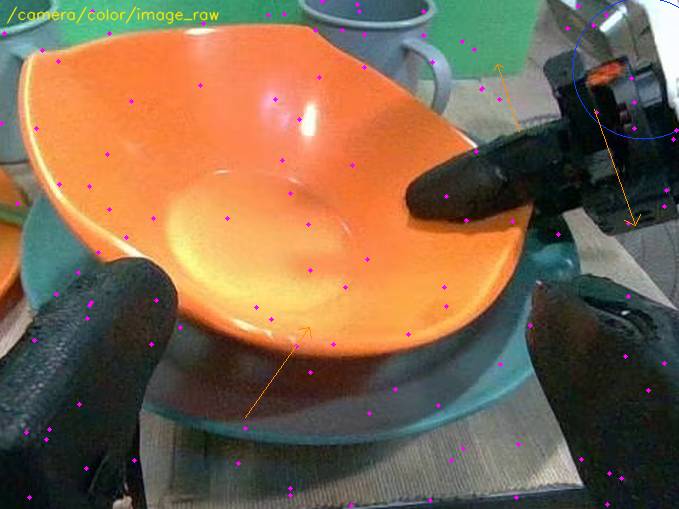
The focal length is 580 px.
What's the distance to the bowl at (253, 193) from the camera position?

274 mm

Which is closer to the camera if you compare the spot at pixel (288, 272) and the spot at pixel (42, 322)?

the spot at pixel (42, 322)

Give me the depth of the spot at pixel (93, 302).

73 mm

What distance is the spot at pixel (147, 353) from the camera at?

85 mm

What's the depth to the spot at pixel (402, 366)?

212 mm

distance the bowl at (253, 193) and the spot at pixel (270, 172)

20 mm

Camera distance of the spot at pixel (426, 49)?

321 mm

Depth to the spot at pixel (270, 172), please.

288 mm

